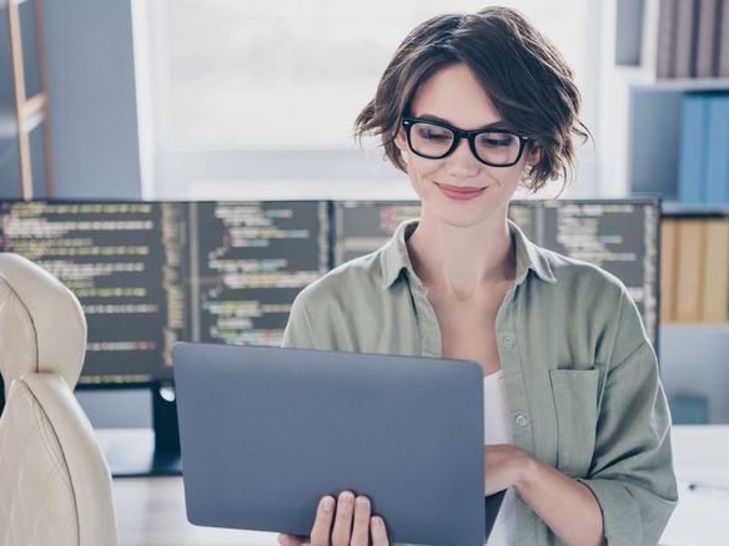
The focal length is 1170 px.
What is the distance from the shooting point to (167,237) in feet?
7.20

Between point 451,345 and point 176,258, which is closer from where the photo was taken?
point 451,345

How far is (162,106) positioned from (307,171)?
49cm

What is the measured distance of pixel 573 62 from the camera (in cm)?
365

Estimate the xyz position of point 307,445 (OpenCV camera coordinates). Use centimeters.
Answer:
(-7, 20, 137)

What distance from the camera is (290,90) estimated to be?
3.69 m

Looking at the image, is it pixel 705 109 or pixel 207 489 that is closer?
pixel 207 489

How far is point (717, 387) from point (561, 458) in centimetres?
230

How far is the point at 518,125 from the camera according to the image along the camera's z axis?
1.41 meters

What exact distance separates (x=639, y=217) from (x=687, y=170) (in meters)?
1.11

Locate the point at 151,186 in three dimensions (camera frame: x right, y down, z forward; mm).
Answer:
(-657, -268, 3623)

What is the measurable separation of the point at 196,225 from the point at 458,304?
76cm

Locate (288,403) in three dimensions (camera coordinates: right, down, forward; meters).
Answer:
(-0.09, 0.15, 1.37)

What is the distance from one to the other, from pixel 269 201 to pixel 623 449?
2.97 feet

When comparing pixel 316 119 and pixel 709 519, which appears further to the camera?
pixel 316 119

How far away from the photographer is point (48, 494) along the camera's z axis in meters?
1.28

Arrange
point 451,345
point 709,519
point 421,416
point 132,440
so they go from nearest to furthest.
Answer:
point 421,416 < point 451,345 < point 709,519 < point 132,440

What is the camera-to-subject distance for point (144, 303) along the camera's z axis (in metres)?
2.19

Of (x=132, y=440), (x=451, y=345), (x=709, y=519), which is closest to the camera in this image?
(x=451, y=345)

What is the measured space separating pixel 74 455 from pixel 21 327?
0.15 meters

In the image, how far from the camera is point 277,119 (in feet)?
12.2

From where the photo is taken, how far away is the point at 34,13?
328cm

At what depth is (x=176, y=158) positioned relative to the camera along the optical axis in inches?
145
